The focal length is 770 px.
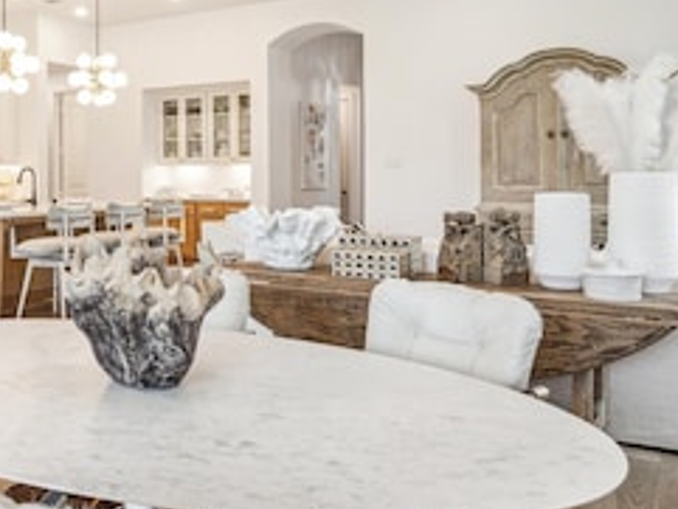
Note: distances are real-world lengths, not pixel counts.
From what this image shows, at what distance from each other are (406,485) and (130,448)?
431mm

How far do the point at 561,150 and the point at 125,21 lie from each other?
15.8 feet

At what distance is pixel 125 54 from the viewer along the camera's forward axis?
858cm

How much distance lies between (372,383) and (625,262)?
1.73 meters

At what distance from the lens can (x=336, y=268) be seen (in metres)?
3.34

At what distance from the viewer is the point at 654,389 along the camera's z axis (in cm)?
366

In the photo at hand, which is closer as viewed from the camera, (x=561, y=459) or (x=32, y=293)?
(x=561, y=459)

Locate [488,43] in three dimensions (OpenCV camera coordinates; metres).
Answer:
(1.25, -1.92, 7.36)

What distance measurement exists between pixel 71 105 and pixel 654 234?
23.5 ft

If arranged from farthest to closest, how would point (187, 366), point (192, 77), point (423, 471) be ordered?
point (192, 77)
point (187, 366)
point (423, 471)

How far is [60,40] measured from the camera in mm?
7934

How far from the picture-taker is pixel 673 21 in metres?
6.88

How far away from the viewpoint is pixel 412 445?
4.67 ft

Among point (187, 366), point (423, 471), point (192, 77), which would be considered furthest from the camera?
point (192, 77)

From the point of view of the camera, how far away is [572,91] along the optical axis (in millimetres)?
3110

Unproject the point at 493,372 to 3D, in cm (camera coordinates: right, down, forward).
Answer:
(33, 27, 207)

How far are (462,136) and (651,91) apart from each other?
14.7 feet

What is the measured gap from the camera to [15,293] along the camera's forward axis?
552cm

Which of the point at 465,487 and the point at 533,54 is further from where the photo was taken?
the point at 533,54

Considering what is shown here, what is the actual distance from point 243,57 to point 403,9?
1719mm

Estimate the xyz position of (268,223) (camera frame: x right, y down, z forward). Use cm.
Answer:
(-33, -14, 347)

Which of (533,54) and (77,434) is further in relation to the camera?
(533,54)

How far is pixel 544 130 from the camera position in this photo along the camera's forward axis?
674 centimetres
